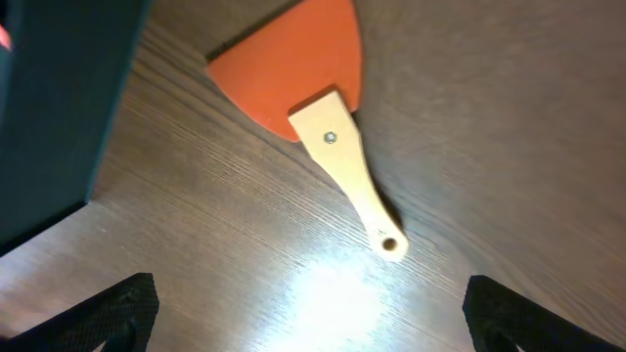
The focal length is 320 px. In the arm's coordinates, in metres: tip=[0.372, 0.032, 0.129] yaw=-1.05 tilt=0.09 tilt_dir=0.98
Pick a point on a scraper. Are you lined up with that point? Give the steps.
Scraper: pixel (328, 127)
Going straight down, the gripper lands at: (318, 165)
Gap right in the picture ~ 0.005 m
Gap up in the picture ~ 0.026 m
Picture right, in the arm's axes = (cos(yaw), sin(yaw)) = (cos(-1.05), sin(-1.05)) = (0.498, -0.867)
Picture up, in the arm's axes = (-sin(yaw), cos(yaw)) = (0.867, 0.498)
Move = gap right * picture right + gap up * picture up = 0.005 * (0.498, -0.867) + 0.026 * (0.867, 0.498) = (0.025, 0.009) m
Goal = tip + move = (0.372, 0.032) + (0.025, 0.009) = (0.397, 0.041) m
Distance to move = sqrt(0.025**2 + 0.009**2) = 0.027 m
Lined up (within 0.02 m)? 0.027 >= 0.02, so no
